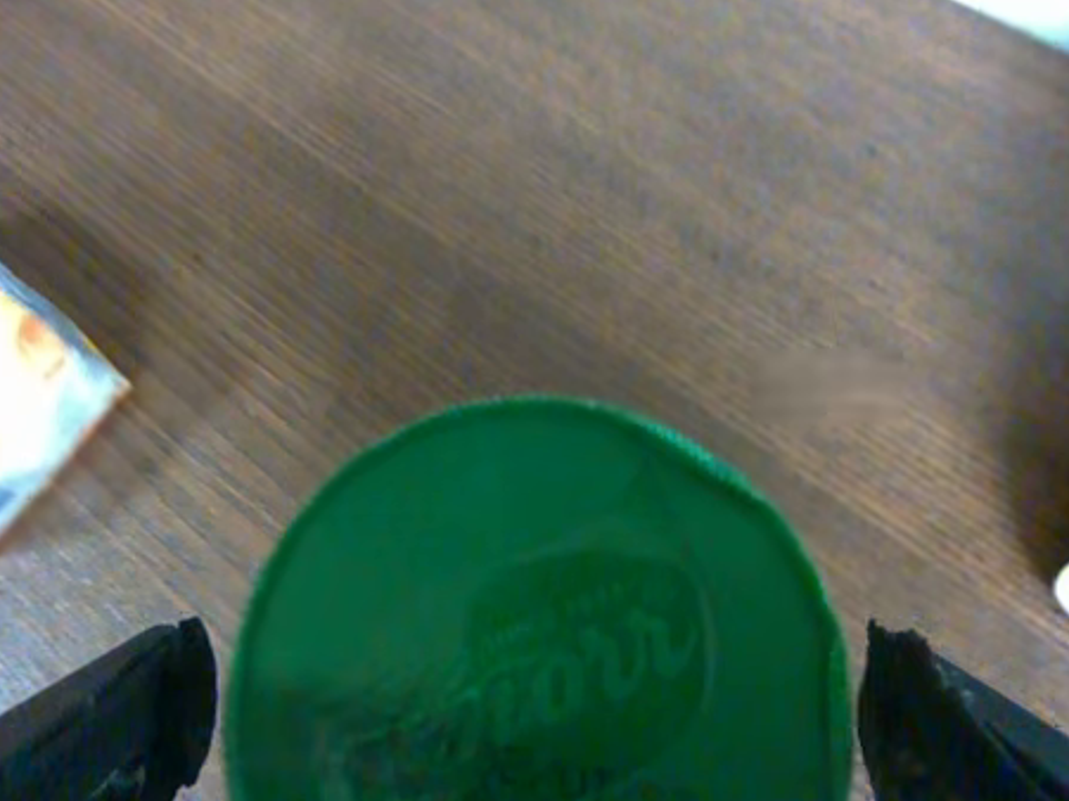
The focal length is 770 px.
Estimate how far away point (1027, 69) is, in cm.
20.7
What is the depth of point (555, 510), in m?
0.085
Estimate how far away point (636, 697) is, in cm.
7.9
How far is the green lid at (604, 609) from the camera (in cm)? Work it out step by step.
Actual size ≈ 6.2 cm
Edge pixels: (249, 611), (825, 608)
Size in the image = √((825 - 249)² + (611 - 608)²) = 576 px
Distance = focal length · actual size / size in the image = 770 · 6.2 / 576 = 8.3 cm
